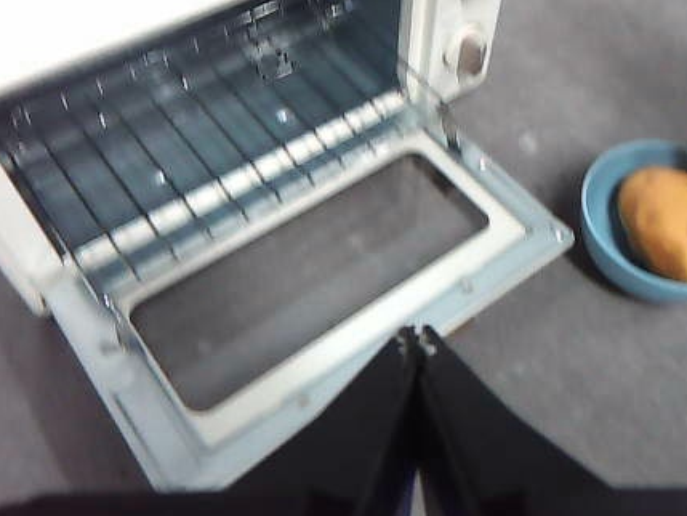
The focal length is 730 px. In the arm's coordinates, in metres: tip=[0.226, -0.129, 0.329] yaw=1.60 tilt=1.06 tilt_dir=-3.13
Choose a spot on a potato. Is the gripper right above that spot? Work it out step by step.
Potato: at (671, 213)
Spot straight below the gripper: below the image
Offset right in the image: about 0.178 m
Offset up in the image: about 0.251 m
Image right, in the arm's axes = (cos(yaw), sin(yaw)) = (cos(1.60), sin(1.60)) = (-0.029, 1.000)
Image up, in the arm's axes = (-sin(yaw), cos(yaw)) = (-1.000, -0.029)
Move = offset right * image right + offset up * image up = 0.178 * (-0.029, 1.000) + 0.251 * (-1.000, -0.029) = (-0.256, 0.171) m
New position = tip + move = (0.226, -0.129) + (-0.256, 0.171) = (-0.030, 0.042) m
Distance to move = sqrt((-0.256)^2 + 0.171^2) = 0.308 m
Lined up (within 0.02 m)? 0.308 >= 0.02, so no
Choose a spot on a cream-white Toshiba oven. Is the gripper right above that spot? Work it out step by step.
Cream-white Toshiba oven: at (287, 226)
Spot straight below the gripper: below the image
Offset right in the image: about -0.085 m
Offset up in the image: about 0.271 m
Image right, in the arm's axes = (cos(yaw), sin(yaw)) = (cos(1.60), sin(1.60)) = (-0.029, 1.000)
Image up, in the arm's axes = (-sin(yaw), cos(yaw)) = (-1.000, -0.029)
Move = offset right * image right + offset up * image up = -0.085 * (-0.029, 1.000) + 0.271 * (-1.000, -0.029) = (-0.269, -0.093) m
New position = tip + move = (0.226, -0.129) + (-0.269, -0.093) = (-0.043, -0.222) m
Distance to move = sqrt((-0.269)^2 + (-0.093)^2) = 0.285 m
Lined up (within 0.02 m)? 0.285 >= 0.02, so no
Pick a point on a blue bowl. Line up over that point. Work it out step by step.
Blue bowl: at (607, 245)
Spot straight below the gripper: below the image
Offset right in the image: about 0.133 m
Offset up in the image: about 0.226 m
Image right, in the arm's axes = (cos(yaw), sin(yaw)) = (cos(1.60), sin(1.60)) = (-0.029, 1.000)
Image up, in the arm's axes = (-sin(yaw), cos(yaw)) = (-1.000, -0.029)
Move = offset right * image right + offset up * image up = 0.133 * (-0.029, 1.000) + 0.226 * (-1.000, -0.029) = (-0.230, 0.126) m
New position = tip + move = (0.226, -0.129) + (-0.230, 0.126) = (-0.004, -0.003) m
Distance to move = sqrt((-0.230)^2 + 0.126^2) = 0.262 m
Lined up to begin with (within 0.02 m)? 0.262 >= 0.02, so no
